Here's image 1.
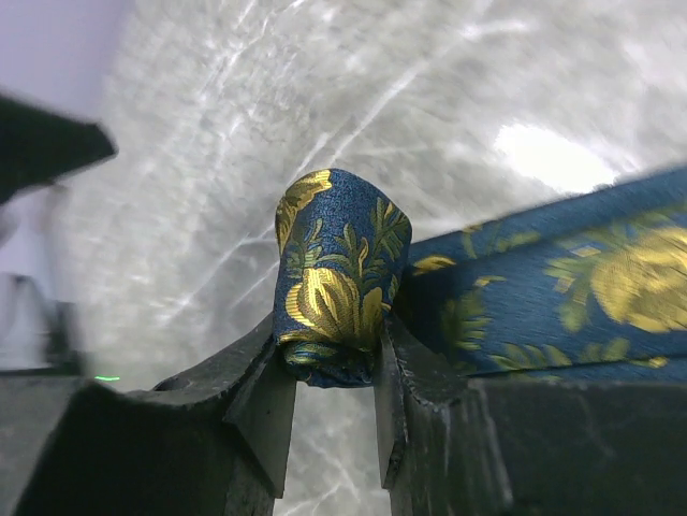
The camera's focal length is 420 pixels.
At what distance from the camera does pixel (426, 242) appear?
150 millimeters

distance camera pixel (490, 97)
144 millimeters

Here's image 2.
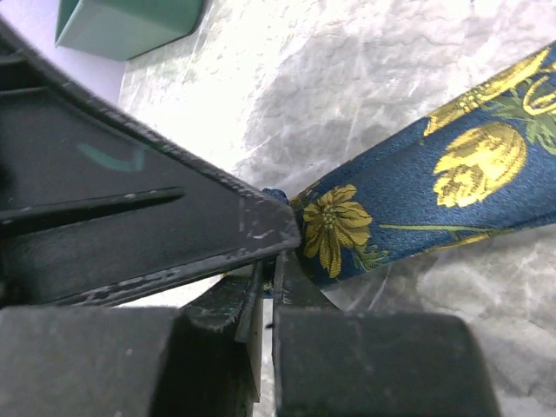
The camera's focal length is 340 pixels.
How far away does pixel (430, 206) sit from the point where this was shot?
104 millimeters

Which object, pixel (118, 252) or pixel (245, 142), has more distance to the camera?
Pixel (245, 142)

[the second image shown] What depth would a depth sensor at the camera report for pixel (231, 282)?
96 millimeters

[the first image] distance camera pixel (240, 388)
73 millimeters

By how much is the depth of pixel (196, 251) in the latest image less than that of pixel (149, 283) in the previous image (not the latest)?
214 millimeters

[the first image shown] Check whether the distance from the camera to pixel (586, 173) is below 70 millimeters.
Nope

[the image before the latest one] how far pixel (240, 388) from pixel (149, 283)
268 millimeters

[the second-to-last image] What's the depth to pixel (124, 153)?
381 millimeters

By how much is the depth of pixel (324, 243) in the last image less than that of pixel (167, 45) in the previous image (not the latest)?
210 millimeters

